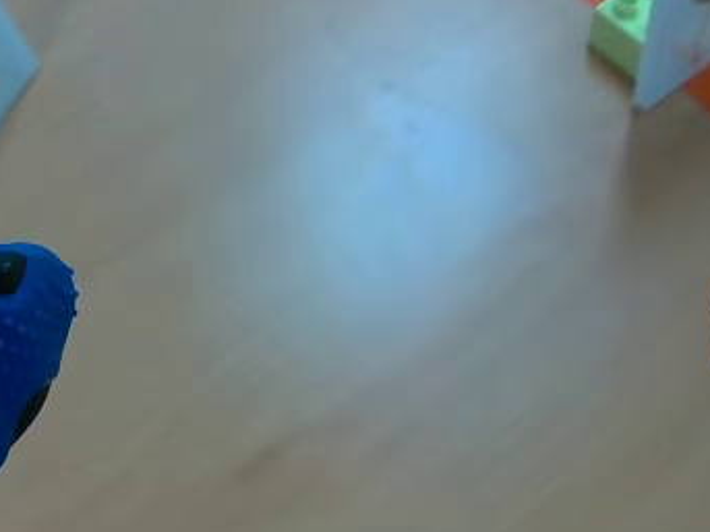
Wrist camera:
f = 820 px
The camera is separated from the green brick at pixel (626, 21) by 295 millimeters.
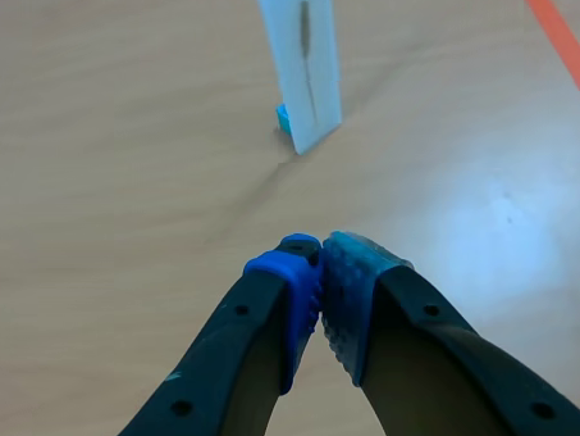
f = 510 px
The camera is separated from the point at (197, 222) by 391 millimeters.
